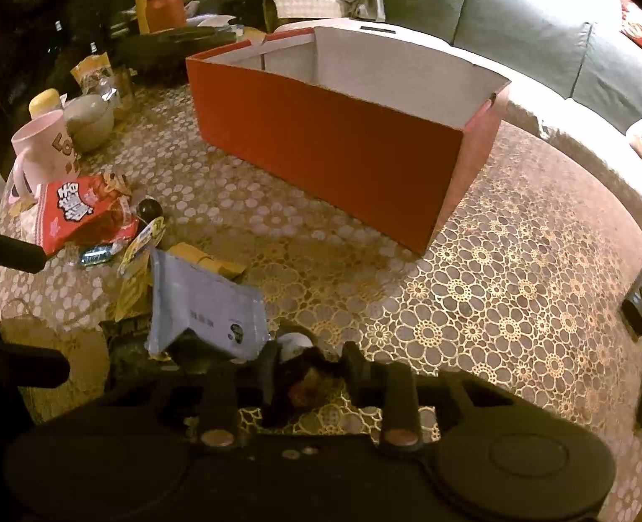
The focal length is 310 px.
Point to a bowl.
x=89, y=120
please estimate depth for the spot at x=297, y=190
The distance from the camera to the spot at x=297, y=190 is 11 inches.
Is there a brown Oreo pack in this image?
no
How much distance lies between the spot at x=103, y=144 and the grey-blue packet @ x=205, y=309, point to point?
The distance of the spot at x=103, y=144 from the grey-blue packet @ x=205, y=309 is about 16 inches.
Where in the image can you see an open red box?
x=330, y=154
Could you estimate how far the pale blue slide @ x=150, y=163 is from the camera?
I don't see any pale blue slide in this image.
